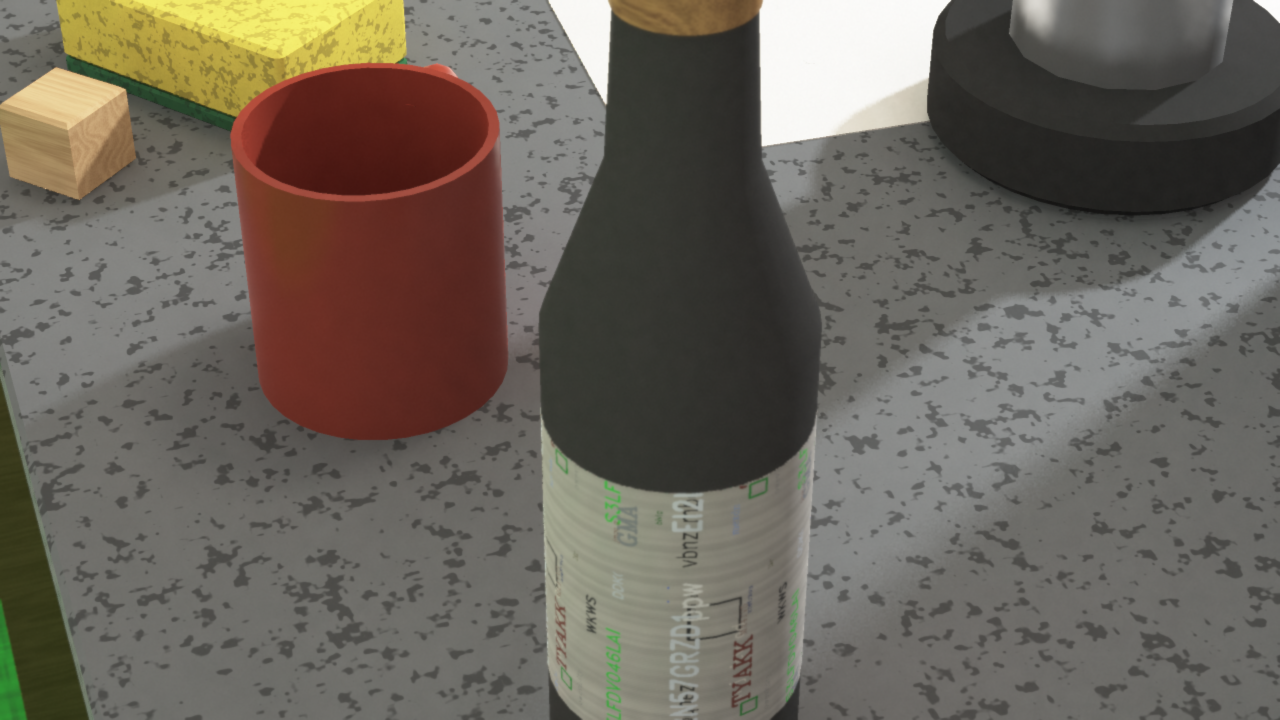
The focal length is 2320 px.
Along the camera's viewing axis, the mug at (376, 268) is 64 centimetres out.
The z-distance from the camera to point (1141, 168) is 76 centimetres.
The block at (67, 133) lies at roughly 76 centimetres from the camera.
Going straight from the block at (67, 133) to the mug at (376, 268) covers 17 centimetres.
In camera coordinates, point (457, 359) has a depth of 67 centimetres.
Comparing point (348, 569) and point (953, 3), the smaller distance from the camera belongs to point (348, 569).
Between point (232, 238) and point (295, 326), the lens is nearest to point (295, 326).
